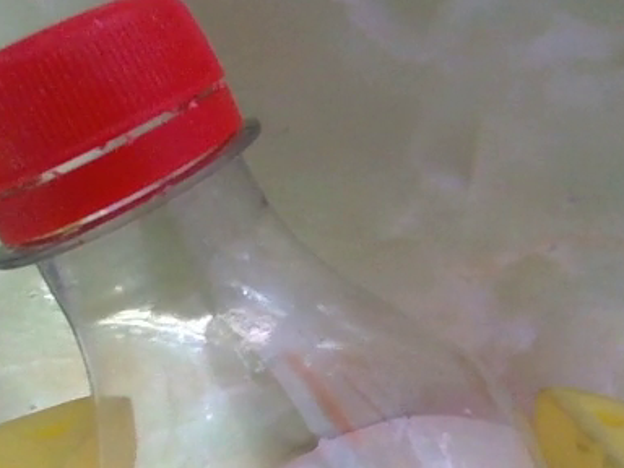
<question>distance from camera to the point at (333, 437) (mm)?</question>
<answer>About 77 mm from the camera.</answer>
<question>How far off is the point at (138, 78) from whoever took this picture (mm)?</question>
<answer>Close to 65 mm.</answer>
<question>Which is closer to where the photo was taken from, the point at (398, 210) or the point at (112, 329)?</question>
<answer>That's the point at (112, 329).</answer>
<question>The point at (564, 410) — depth (mm)?</question>
<answer>Close to 82 mm.</answer>
<question>What distance is the point at (433, 342) from the camera at (mm)?</question>
<answer>The depth is 109 mm.</answer>
